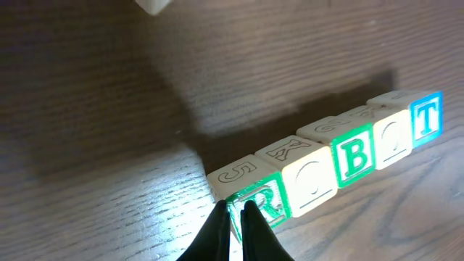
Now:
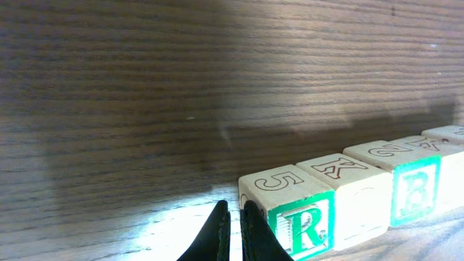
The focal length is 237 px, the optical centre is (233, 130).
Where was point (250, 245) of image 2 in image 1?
on the gripper
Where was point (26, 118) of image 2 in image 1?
[51, 161]
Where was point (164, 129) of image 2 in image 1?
[159, 145]
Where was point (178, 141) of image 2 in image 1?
[172, 152]
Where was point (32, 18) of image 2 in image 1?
[38, 86]
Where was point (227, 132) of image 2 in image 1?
[209, 136]
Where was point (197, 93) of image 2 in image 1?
[178, 111]
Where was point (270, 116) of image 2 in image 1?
[242, 115]
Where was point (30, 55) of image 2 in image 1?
[43, 114]
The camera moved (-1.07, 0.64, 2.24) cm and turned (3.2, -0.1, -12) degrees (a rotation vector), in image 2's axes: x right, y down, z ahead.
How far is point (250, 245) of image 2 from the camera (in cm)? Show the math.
Same point in image 1: it moves with the camera, so can't triangulate
Depth by eye ≈ 6.5 cm
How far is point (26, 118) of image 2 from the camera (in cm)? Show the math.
Same point in image 1: (51, 161)
Lens distortion: small
Corrected for the turn = (51, 161) rotated by (-3.2, 0.1, 12) degrees = (47, 136)
Parallax in x = 47 − 26 = 21 px
Pixels from centre = 47 − 233 = -186 px
Depth = (focal length × move right − pixels from centre × move ahead) / parallax = (237 × (-1.07) − (-186) × 2.24) / 21 = (-253.59 − (-416.64)) / 21 = 163.05 / 21 = 7.8 cm
